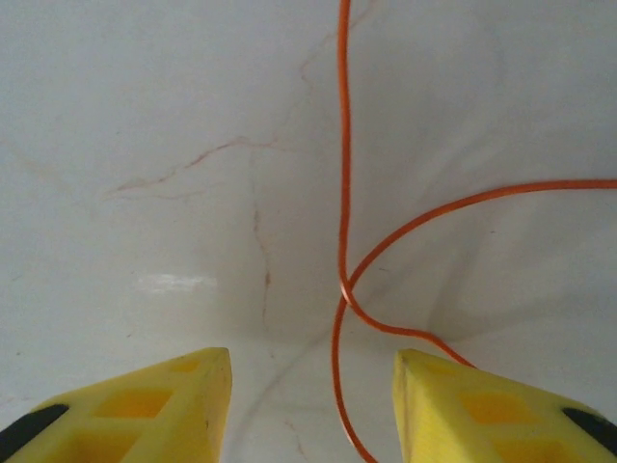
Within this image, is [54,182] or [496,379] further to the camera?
[54,182]

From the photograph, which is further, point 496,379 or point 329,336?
point 329,336

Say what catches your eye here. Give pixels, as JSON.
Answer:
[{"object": "orange cable", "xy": [342, 193]}]

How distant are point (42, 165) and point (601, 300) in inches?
5.49

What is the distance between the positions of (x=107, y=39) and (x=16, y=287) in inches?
3.01

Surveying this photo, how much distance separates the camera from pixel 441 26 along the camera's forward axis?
7.4cm

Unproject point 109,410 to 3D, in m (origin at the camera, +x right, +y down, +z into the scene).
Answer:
(-0.035, 0.032, 0.067)

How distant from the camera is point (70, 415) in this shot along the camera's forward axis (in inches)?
2.46

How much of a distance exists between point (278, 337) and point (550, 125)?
81 millimetres

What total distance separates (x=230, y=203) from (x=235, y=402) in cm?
6.1

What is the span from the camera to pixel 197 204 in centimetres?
9.3

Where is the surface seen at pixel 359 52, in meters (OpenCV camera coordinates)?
(0.011, -0.037, 0.077)

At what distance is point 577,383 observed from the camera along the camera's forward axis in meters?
0.094

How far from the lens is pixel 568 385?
0.311 ft

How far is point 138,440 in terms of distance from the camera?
0.187ft

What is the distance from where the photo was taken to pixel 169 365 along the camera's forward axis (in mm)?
80

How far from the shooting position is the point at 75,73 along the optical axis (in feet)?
0.284
